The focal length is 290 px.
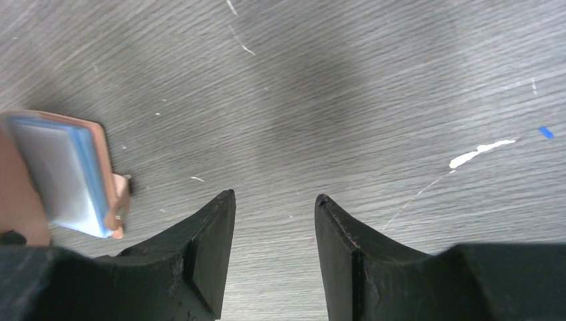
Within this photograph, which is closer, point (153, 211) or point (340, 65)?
point (340, 65)

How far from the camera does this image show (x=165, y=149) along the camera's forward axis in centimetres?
20.0

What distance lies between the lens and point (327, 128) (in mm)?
161

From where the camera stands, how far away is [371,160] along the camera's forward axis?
0.161 m

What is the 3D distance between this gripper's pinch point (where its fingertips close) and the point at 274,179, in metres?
0.036

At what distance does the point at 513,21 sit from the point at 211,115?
0.154 m

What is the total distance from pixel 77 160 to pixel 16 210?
59 mm

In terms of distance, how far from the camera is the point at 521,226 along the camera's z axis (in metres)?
0.152

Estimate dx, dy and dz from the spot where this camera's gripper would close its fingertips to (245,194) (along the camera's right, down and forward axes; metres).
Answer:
(-0.020, 0.003, 0.047)

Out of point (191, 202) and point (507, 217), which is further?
point (191, 202)

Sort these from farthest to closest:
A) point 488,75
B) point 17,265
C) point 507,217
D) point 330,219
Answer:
point 507,217
point 488,75
point 330,219
point 17,265

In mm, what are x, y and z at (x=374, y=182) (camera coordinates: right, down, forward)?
(55, 11, 166)

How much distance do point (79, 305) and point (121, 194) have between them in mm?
209

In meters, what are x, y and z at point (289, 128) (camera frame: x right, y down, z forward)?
(0.006, -0.020, 0.167)

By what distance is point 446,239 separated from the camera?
0.168 meters

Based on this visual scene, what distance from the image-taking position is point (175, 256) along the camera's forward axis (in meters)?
0.068

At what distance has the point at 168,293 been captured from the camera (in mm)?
60

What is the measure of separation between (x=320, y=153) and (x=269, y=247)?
84mm

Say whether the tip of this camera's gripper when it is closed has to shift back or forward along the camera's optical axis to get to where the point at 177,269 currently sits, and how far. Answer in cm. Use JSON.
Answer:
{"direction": "back", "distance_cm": 8.4}

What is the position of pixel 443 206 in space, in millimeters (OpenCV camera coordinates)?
(92, 23, 160)

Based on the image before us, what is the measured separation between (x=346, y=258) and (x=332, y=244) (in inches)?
0.84

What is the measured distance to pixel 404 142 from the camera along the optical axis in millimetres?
152

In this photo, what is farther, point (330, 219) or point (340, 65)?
point (340, 65)

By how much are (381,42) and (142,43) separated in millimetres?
136

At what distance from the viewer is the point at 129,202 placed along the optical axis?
0.768ft

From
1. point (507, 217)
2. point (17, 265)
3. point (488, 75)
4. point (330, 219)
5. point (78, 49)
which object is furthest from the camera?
point (78, 49)

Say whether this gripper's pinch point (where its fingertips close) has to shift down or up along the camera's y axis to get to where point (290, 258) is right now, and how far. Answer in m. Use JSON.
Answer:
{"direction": "down", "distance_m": 0.050}
